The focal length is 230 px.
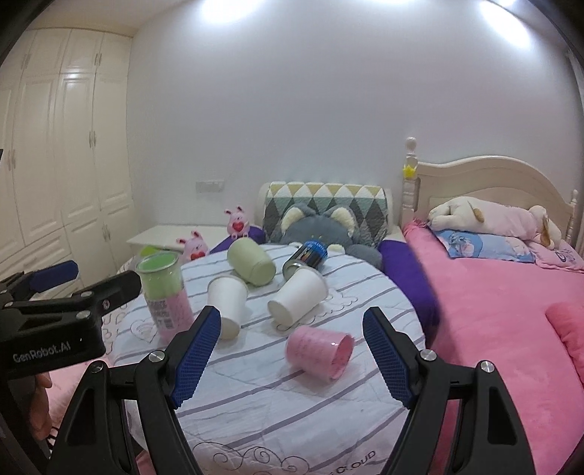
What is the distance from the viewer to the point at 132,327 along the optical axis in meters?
0.319

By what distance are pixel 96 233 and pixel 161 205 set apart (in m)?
0.660

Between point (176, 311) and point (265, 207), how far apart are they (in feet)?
3.350

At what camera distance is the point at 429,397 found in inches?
1.98

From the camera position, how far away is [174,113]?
1.390 m

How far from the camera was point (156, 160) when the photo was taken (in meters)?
1.577

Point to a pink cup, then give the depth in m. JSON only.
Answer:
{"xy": [319, 351], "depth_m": 0.237}

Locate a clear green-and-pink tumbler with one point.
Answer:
(166, 293)

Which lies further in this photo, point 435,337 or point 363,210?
point 363,210

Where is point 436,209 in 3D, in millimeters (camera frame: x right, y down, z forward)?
(793, -165, 1083)

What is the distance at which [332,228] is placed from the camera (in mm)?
1063

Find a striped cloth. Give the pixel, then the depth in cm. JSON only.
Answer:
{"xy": [295, 405], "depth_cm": 21.2}

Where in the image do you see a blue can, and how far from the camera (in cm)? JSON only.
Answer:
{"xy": [308, 256], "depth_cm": 46.0}

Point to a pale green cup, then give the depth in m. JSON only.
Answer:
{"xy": [252, 261], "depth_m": 0.453}

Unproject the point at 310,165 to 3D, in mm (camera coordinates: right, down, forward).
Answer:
(107, -420, 1311)

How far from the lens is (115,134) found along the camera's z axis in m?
1.459

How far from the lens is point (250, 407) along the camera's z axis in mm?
209

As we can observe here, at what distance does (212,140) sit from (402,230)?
1332mm

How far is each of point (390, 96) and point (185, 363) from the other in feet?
4.601

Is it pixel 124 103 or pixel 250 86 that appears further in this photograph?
pixel 124 103

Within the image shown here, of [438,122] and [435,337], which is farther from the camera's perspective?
[438,122]

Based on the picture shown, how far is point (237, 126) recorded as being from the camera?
4.348 feet
